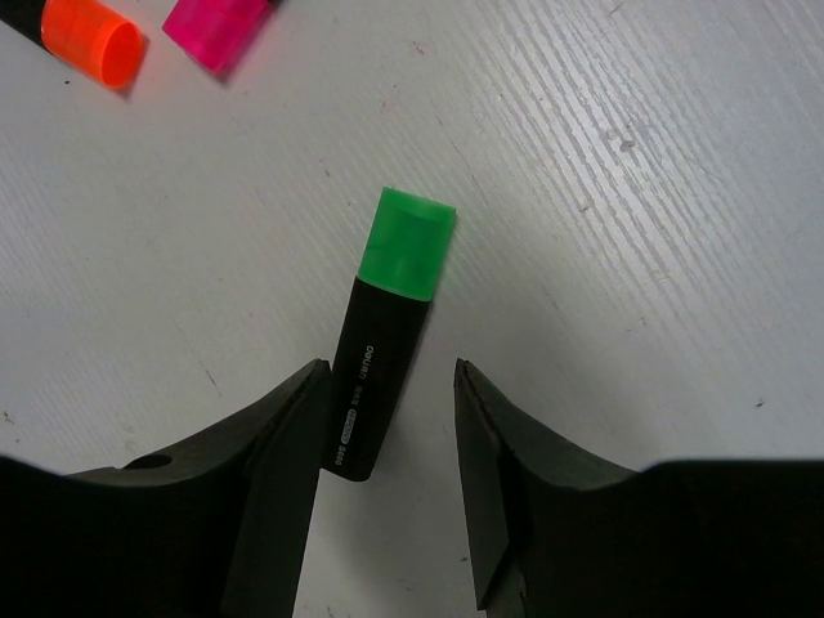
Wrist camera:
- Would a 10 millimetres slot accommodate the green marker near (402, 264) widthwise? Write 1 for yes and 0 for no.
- 0
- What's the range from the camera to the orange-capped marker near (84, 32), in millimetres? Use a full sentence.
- The orange-capped marker near (84, 32) lies at roughly 185 millimetres from the camera.
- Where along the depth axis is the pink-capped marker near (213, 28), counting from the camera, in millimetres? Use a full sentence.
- The camera sees the pink-capped marker near (213, 28) at a depth of 175 millimetres.
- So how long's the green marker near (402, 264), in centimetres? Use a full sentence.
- Judging from the image, the green marker near (402, 264) is about 10 centimetres long.
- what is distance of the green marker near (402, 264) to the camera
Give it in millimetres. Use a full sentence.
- In this image, the depth of the green marker near (402, 264) is roughly 167 millimetres.
